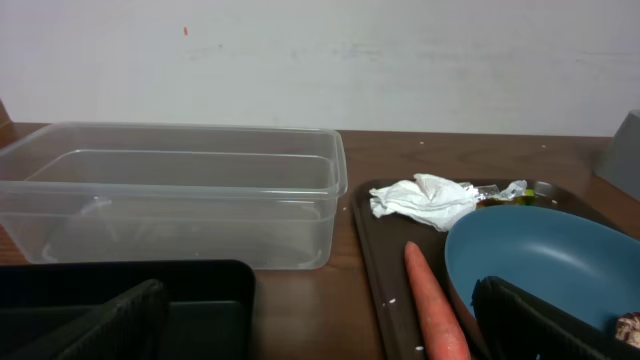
Report the depth value at the plate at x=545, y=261.
32.3 centimetres

I need to line up with the carrot. How far sideways?
right 9.2 centimetres

For alignment with the napkin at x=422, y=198, is a rightward move of the end effector required? True or false?
true

